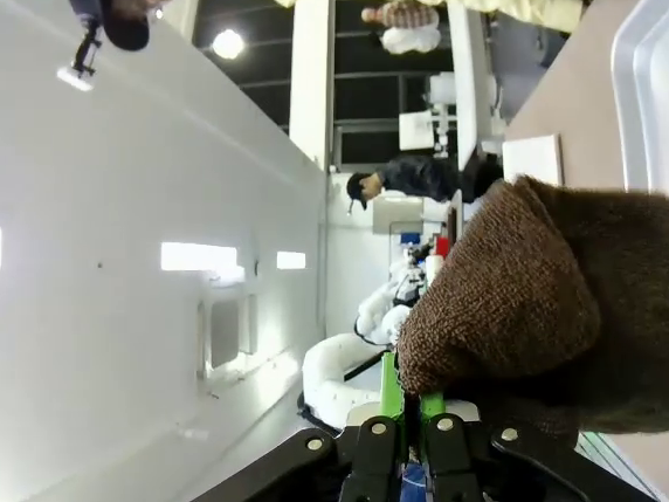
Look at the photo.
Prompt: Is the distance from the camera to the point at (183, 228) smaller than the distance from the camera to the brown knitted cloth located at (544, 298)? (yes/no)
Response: No.

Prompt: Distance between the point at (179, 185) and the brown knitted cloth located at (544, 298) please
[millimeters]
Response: 2888

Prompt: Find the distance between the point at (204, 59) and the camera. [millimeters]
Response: 2994

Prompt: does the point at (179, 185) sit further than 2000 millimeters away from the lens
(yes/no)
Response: Yes.

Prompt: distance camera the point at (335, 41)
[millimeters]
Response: 6817

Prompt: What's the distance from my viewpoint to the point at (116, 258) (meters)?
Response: 2.106

